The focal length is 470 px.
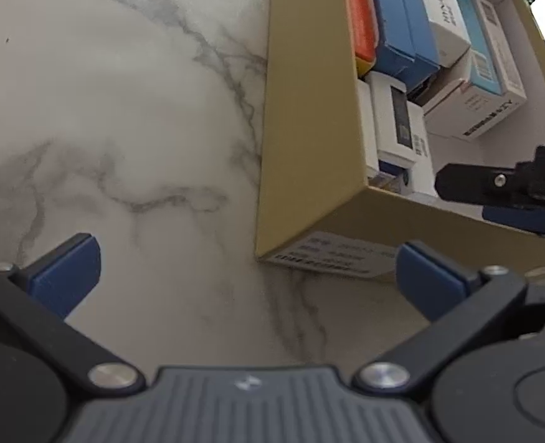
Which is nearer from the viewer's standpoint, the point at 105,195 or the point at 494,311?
the point at 494,311

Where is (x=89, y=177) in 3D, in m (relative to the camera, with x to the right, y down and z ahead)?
(-0.105, -0.022, 0.250)

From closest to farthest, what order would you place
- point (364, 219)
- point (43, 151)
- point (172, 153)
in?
point (364, 219), point (43, 151), point (172, 153)

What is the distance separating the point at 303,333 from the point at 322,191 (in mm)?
106

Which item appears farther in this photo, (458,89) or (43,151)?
(458,89)

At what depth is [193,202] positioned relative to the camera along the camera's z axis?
0.908 feet

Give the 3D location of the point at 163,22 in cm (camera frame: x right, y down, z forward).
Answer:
(-8.0, -14.4, 31.0)

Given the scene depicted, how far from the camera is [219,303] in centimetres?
26.4

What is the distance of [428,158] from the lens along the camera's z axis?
0.260m

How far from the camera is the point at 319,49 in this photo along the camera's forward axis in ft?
0.830

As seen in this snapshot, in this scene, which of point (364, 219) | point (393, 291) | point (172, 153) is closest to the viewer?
point (364, 219)

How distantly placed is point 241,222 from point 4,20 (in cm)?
20.8

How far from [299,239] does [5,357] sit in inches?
7.36

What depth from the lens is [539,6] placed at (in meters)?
2.087

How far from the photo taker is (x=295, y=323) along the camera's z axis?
282 millimetres

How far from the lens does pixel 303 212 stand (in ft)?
0.766

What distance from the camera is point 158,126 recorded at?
0.926ft

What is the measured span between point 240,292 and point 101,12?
0.214 meters

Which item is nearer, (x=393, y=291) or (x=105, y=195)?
(x=105, y=195)

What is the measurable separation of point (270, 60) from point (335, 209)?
17.4 centimetres

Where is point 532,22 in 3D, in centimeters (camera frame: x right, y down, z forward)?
(25.3, -17.6, 36.1)

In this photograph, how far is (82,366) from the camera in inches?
2.58

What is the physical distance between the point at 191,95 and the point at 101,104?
63 millimetres
